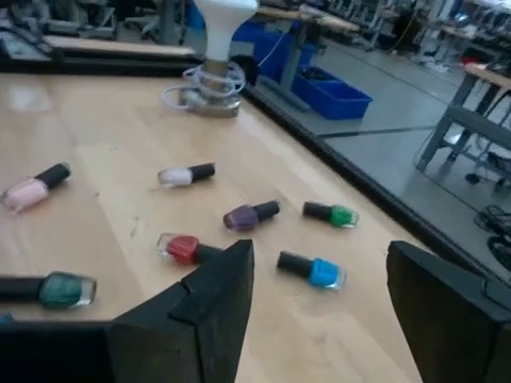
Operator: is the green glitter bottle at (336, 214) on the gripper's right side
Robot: Yes.
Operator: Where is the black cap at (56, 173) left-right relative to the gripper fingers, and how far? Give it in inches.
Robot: Left: 8.6 inches.
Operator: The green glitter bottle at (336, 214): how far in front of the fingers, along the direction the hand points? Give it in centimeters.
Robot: 25.0 centimeters.
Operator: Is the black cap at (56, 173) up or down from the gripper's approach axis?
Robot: Down.
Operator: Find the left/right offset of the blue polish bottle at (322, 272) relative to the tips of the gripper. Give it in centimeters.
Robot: Right: 2.1 centimeters.
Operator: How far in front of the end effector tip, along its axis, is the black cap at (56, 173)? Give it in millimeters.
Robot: 201 millimeters.
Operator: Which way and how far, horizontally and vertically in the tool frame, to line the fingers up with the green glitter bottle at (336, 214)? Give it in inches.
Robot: Right: 1.8 inches, down: 4.0 inches.
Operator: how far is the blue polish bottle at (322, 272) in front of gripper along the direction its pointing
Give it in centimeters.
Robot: 16.0 centimeters.
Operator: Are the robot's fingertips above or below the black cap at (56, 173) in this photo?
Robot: Below.
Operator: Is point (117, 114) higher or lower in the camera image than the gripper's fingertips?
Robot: Higher.
